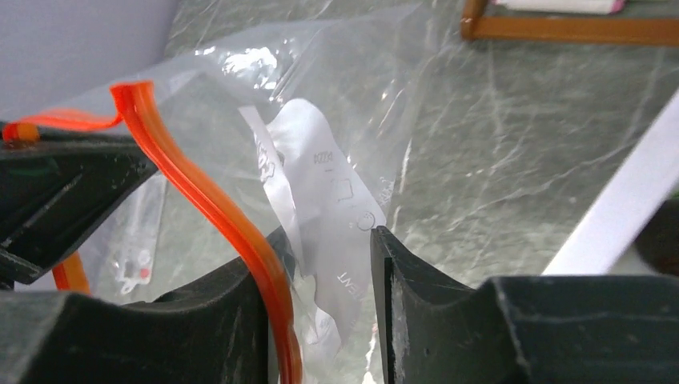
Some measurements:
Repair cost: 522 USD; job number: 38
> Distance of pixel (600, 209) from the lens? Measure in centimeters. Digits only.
17.9
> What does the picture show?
Black gripper fingers are holding open a clear plastic bag with an orange edge and white paper inside, above a grey marbled surface.
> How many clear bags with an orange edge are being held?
One bag
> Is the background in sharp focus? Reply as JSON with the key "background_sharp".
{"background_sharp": false}
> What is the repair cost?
The repair cost is 522 USD.
